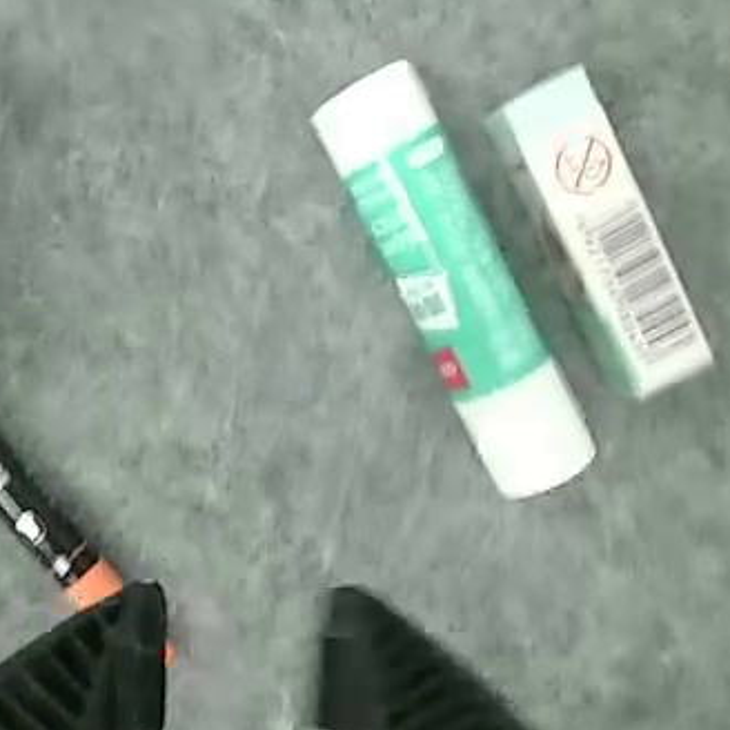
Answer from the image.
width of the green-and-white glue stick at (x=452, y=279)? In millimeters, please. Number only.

19

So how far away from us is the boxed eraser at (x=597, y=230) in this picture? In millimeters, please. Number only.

181

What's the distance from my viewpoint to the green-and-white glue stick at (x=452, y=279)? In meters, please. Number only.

0.182

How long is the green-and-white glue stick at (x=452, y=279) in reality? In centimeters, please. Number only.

8.3

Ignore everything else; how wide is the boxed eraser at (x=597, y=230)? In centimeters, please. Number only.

1.6

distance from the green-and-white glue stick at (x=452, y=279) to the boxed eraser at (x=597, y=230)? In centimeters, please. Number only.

2.7

